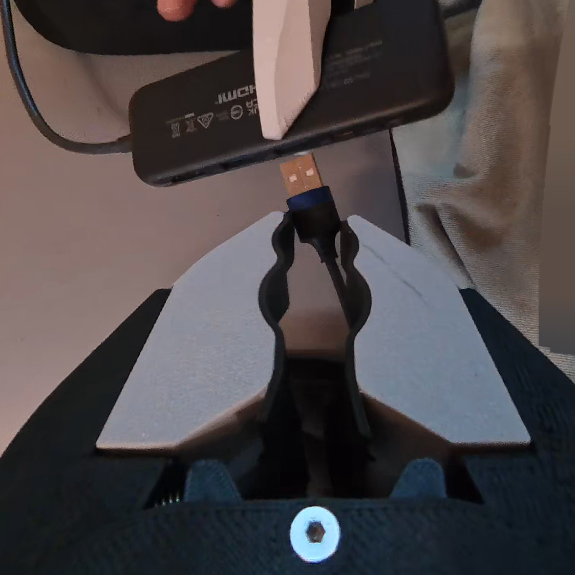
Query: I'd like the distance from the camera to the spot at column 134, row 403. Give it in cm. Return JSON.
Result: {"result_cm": 7.4}
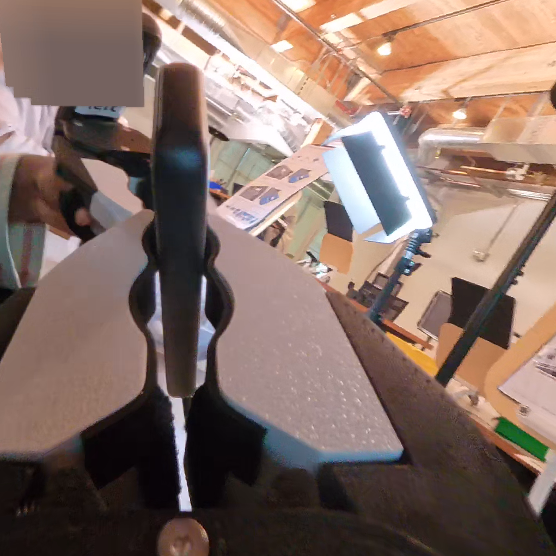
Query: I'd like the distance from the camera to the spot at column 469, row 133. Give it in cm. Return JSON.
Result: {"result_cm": 451.3}
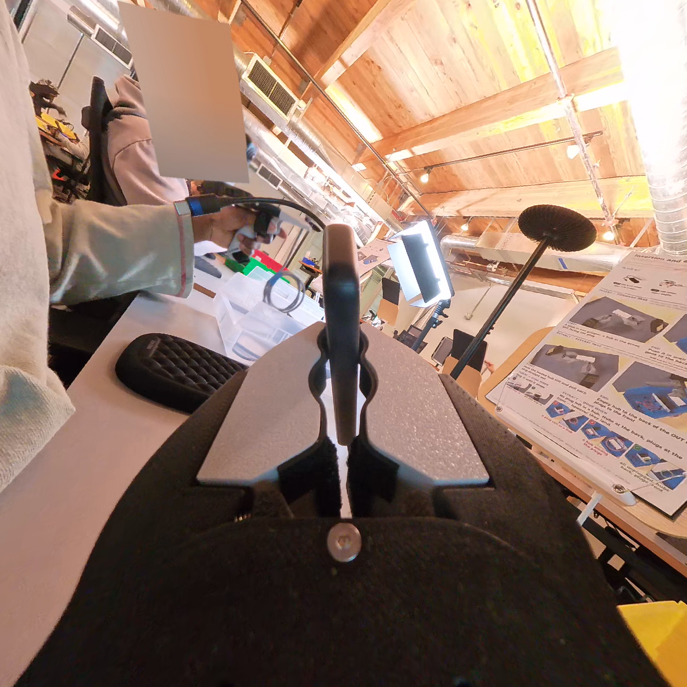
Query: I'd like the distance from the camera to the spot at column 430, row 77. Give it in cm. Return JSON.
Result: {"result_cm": 309.1}
